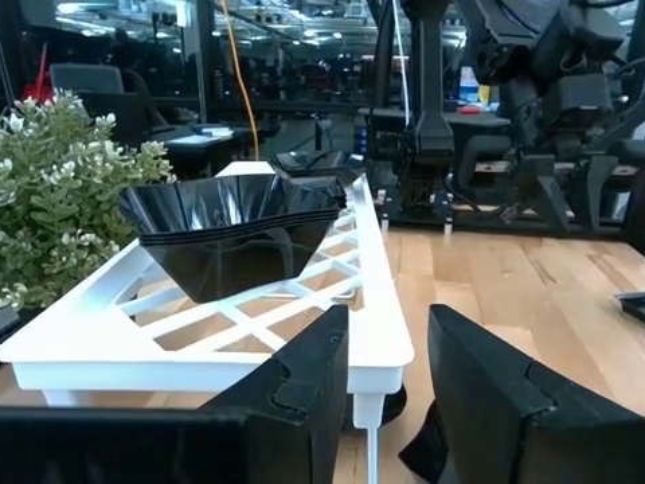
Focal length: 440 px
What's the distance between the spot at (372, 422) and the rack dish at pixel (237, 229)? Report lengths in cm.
Around 9.0 cm, point to point.

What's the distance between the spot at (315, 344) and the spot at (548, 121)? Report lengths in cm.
Around 42.2 cm, point to point.

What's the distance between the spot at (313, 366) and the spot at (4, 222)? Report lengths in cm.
Around 28.4 cm, point to point.

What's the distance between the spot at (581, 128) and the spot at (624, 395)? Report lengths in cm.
Around 25.1 cm, point to point.

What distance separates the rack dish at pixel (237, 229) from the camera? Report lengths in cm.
About 17.7 cm from the camera.

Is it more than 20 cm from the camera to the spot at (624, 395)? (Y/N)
Y.

